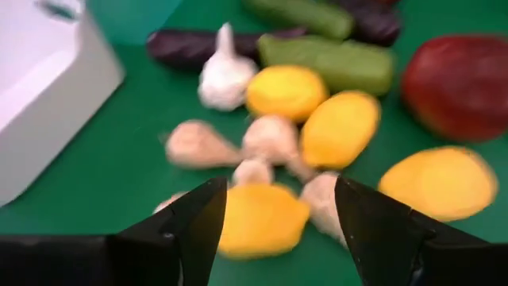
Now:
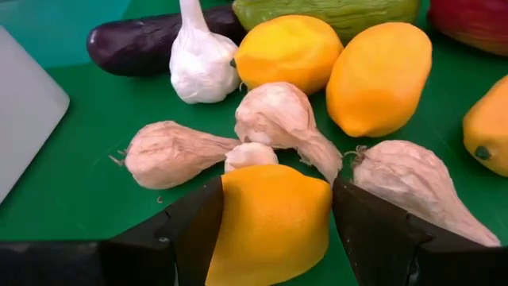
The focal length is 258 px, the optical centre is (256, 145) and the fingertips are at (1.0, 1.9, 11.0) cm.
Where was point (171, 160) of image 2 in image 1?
[197, 153]
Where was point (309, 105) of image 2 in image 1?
[294, 136]
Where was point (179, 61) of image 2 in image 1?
[209, 77]
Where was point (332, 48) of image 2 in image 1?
[315, 99]
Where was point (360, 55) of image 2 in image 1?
[329, 113]
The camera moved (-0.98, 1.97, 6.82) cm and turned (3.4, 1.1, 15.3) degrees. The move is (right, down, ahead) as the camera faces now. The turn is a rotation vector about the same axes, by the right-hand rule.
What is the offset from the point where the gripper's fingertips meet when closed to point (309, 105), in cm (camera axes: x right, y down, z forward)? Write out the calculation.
Same point in image 1: (294, 136)
Lens distortion: small
Without the rotation = (294, 136) rotated by (-3.4, -1.1, -15.3) degrees = (287, 142)
Shift in y = 142 - 105 = 37 px
Pixels from centre = 142 - 145 = -3 px
Depth = (focal length · move down - pixels from centre · move ahead) / shift = (258 · 1.97 - (-3) · 6.82) / 37 = (508.26 - (-20.46)) / 37 = 528.72 / 37 = 14.3 cm
Right of the camera = (x - centre x) · depth / focal length = (309 - 256) · 14.3 / 258 = 2.9 cm
Down from the camera = (y - centre y) · depth / focal length = (105 - 145) · 14.3 / 258 = -2.2 cm
Offset = (right, down, depth) - fingertips = (2.9, -2.2, 14.3) - (1.0, 1.9, 11.0) = (1.9, -4.1, 3.3) cm
Between the fingers? no
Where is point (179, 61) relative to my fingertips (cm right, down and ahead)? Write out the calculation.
Same point in image 1: (209, 77)
Lens distortion: small
Without the rotation = (209, 77) rotated by (-3.4, -1.1, -15.3) degrees = (190, 108)
Shift in y = 108 - 61 = 47 px
Pixels from centre = 108 - 145 = -37 px
Depth = (focal length · move down - pixels from centre · move ahead) / shift = (258 · 1.97 - (-37) · 6.82) / 47 = (508.26 - (-252.34)) / 47 = 760.6 / 47 = 16.2 cm
Right of the camera = (x - centre x) · depth / focal length = (179 - 256) · 16.2 / 258 = -4.8 cm
Down from the camera = (y - centre y) · depth / focal length = (61 - 145) · 16.2 / 258 = -5.3 cm
Offset = (right, down, depth) - fingertips = (-4.8, -5.3, 16.2) - (1.0, 1.9, 11.0) = (-5.8, -7.2, 5.2) cm
Between the fingers? no
